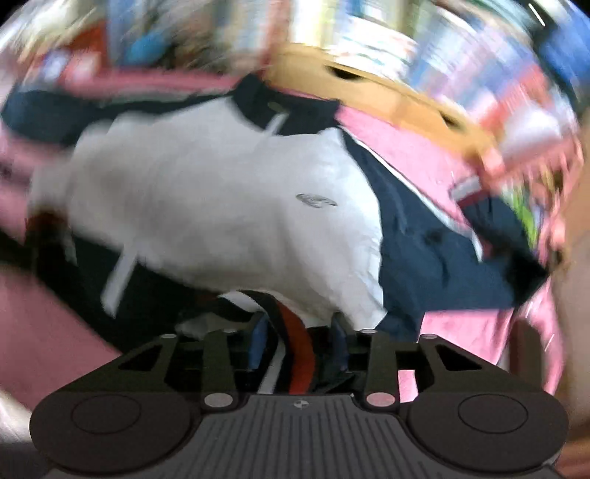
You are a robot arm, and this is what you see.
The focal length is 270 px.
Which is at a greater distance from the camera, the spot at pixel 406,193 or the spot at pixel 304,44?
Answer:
spot at pixel 304,44
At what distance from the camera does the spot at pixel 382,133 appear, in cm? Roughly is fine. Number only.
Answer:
46
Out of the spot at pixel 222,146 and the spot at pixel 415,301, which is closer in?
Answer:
spot at pixel 415,301
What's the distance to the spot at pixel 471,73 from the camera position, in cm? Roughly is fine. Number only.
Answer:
38
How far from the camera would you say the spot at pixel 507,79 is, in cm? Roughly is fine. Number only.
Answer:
36
